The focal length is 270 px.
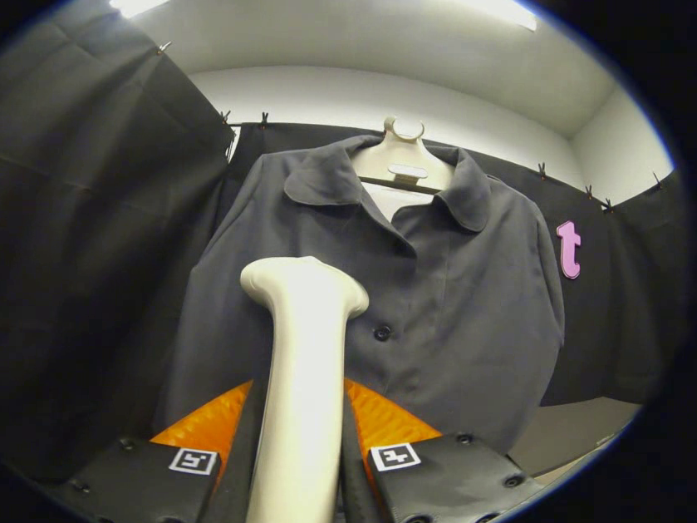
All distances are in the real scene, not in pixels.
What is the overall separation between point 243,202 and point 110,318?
0.68 m

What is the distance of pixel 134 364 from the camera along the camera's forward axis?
0.67 m

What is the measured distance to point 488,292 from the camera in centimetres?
27.5

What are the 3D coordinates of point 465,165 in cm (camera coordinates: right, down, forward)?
(15.5, -13.9, 30.5)

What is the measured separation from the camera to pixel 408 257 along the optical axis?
280 millimetres

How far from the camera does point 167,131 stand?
705mm

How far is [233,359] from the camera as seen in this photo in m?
0.24

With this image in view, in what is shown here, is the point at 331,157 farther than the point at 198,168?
No

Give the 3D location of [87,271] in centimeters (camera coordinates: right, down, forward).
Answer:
(-65.5, 2.2, 45.5)

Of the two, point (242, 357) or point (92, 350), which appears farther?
point (92, 350)

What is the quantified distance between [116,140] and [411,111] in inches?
69.26

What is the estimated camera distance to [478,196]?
0.979 ft

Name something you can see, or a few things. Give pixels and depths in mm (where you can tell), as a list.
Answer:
- steamer (301, 392): 98 mm
- black curtain (47, 234)
- shirt (421, 318): 264 mm
- white hanger (403, 160)
- pale bench (575, 434)

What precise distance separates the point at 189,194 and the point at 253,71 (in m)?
1.61

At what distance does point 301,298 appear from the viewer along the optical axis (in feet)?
0.47

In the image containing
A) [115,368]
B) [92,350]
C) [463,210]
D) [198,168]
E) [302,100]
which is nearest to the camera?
[463,210]

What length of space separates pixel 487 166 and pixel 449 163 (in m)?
0.92

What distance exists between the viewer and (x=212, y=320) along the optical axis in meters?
0.24
